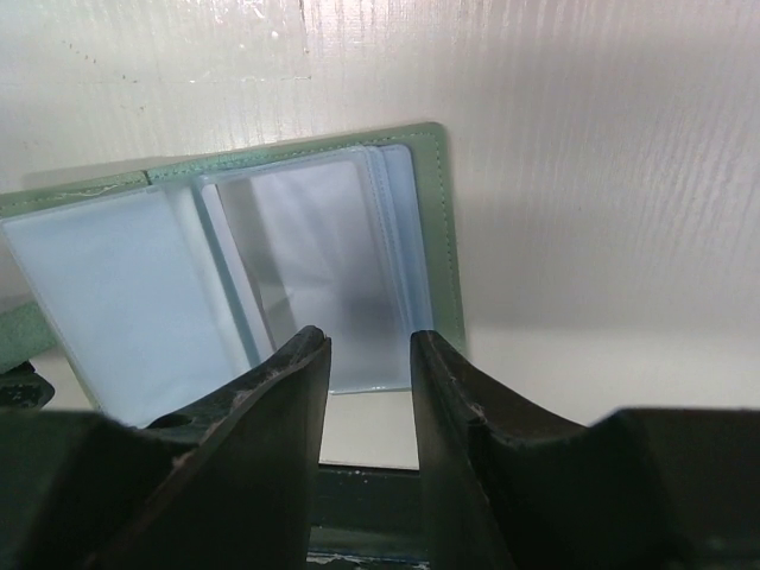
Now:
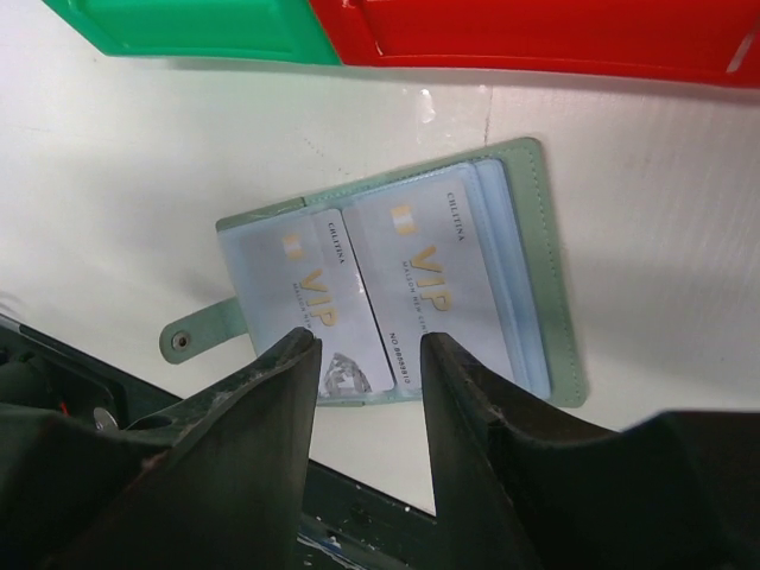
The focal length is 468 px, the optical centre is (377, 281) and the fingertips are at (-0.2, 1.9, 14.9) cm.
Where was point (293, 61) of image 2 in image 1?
out of view
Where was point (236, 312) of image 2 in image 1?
[34, 324]
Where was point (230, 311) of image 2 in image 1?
[22, 323]
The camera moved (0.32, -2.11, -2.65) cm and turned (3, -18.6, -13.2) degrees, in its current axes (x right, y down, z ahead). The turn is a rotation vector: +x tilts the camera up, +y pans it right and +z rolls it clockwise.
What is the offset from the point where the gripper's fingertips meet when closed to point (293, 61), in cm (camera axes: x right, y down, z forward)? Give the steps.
Same point in image 1: out of view, so can't triangulate
Depth by eye ≈ 15.8 cm
Right of the camera = (x - centre x) · depth / focal length = (293 - 377) · 15.8 / 468 = -2.8 cm
Down from the camera = (y - centre y) · depth / focal length = (61 - 281) · 15.8 / 468 = -7.4 cm
Offset = (right, down, depth) - fingertips = (-2.8, -7.4, 15.8) - (-0.2, 1.9, 14.9) = (-2.6, -9.3, 0.9) cm
Between the fingers? no
